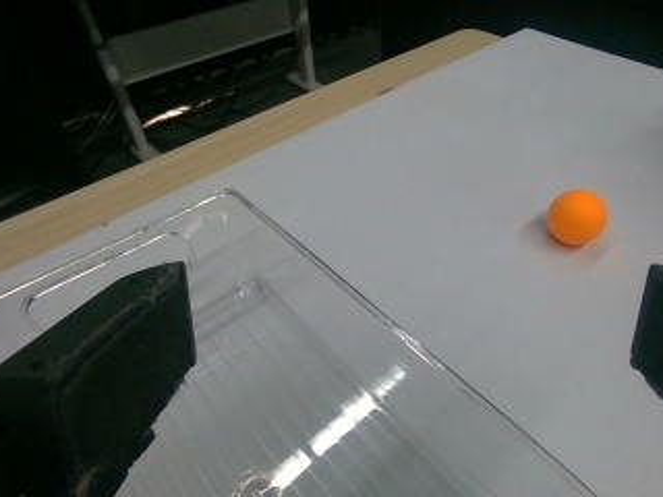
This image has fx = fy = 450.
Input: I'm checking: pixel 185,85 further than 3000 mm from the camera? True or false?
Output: false
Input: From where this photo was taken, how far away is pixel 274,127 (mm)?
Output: ~492 mm
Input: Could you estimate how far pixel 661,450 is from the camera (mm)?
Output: ~213 mm
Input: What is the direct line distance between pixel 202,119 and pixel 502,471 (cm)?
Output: ~181.1 cm
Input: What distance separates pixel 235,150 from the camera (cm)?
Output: ~46.5 cm
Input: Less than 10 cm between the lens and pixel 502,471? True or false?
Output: false
